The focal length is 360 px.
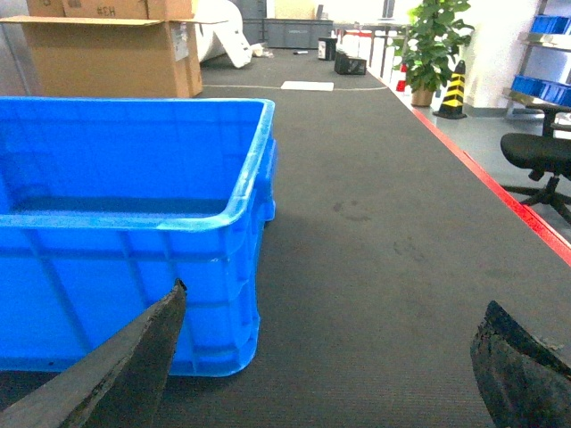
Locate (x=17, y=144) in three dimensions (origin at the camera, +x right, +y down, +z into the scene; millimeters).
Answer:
(-414, -115, 534)

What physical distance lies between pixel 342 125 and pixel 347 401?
820 millimetres

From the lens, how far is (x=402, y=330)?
37.0 cm

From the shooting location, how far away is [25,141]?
0.53 m

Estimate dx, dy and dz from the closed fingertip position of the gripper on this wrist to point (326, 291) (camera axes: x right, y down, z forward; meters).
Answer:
(0.031, 0.059, 0.317)

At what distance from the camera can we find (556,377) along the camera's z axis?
0.07 metres

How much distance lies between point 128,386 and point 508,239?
56.9 cm

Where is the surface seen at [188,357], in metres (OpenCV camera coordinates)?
(-0.089, 0.117, 0.306)

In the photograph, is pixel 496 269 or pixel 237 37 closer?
pixel 496 269

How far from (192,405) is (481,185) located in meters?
0.62

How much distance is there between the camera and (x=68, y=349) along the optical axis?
0.30 metres

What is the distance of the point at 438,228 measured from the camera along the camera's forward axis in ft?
1.78

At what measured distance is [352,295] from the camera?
0.41m

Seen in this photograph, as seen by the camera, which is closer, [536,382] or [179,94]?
[536,382]

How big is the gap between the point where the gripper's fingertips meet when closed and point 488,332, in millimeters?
43

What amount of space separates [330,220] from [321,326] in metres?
0.22

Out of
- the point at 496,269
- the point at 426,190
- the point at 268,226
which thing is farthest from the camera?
the point at 426,190

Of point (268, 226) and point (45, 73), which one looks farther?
point (45, 73)

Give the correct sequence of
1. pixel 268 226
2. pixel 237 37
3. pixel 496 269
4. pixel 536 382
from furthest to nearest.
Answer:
pixel 237 37
pixel 268 226
pixel 496 269
pixel 536 382

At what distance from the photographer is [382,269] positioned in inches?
17.90

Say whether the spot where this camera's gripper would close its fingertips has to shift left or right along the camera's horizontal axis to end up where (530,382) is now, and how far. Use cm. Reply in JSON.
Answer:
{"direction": "right", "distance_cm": 4.4}

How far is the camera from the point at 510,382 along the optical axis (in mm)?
85

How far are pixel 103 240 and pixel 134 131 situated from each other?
1.093ft

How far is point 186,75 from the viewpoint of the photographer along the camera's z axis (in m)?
1.18

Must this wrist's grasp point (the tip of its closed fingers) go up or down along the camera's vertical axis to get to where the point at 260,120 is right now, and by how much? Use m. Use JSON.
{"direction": "up", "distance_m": 0.141}

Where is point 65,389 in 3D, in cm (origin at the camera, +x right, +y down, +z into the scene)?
(-4.1, 3.1, 6.5)

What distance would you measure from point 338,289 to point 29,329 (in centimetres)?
29.9
